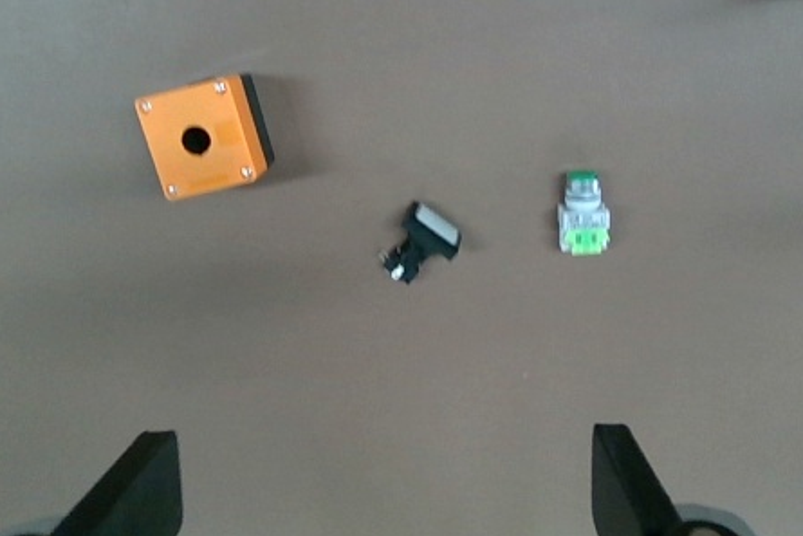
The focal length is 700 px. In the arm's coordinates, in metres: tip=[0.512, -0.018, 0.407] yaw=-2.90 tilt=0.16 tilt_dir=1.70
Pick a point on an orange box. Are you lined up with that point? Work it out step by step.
Orange box: pixel (206, 136)
Where the gripper would land: (430, 132)
Gap right in the image: about -0.163 m
Gap up in the image: about 0.010 m
Image right, in the arm's axes = (cos(yaw), sin(yaw)) = (cos(-2.90), sin(-2.90)) = (-0.971, -0.239)
Image up, in the arm's axes = (-sin(yaw), cos(yaw)) = (0.239, -0.971)
Move = gap right * image right + gap up * image up = -0.163 * (-0.971, -0.239) + 0.010 * (0.239, -0.971) = (0.161, 0.029) m
Target = tip + move = (0.512, -0.018) + (0.161, 0.029) = (0.673, 0.011) m
Length of the move = sqrt(0.161^2 + 0.029^2) = 0.164 m
Lined up (within 0.02 m)? 0.164 >= 0.02, so no
